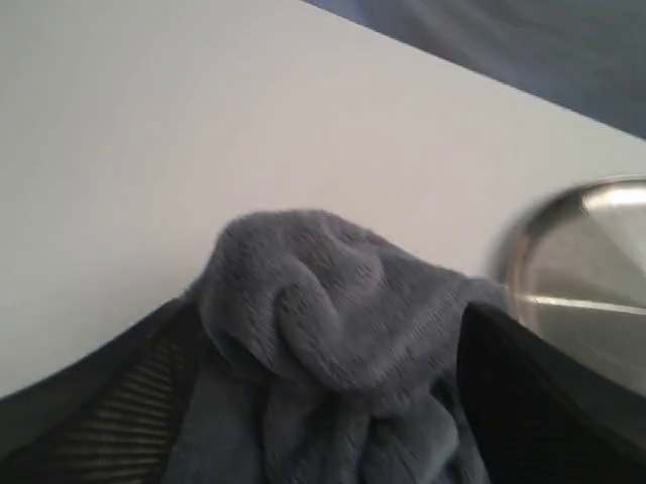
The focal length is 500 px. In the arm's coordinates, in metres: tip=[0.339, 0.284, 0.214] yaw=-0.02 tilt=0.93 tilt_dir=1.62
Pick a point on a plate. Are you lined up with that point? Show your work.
Plate: pixel (585, 262)
Where the gripper would land if it went straight down: (343, 450)
Offset right in the image ≈ 0.184 m
Offset up in the image ≈ 0.147 m
Image right, in the arm's axes = (cos(yaw), sin(yaw)) = (cos(-0.02), sin(-0.02)) = (1.000, -0.020)
Image up, in the arm's axes = (-sin(yaw), cos(yaw)) = (0.020, 1.000)
Move = offset right * image right + offset up * image up = 0.184 * (1.000, -0.020) + 0.147 * (0.020, 1.000) = (0.187, 0.143) m
Target = tip + move = (0.339, 0.284) + (0.187, 0.143) = (0.526, 0.427) m
Length of the move = sqrt(0.187^2 + 0.143^2) = 0.235 m
Lined up (within 0.02 m)? 0.235 >= 0.02, so no
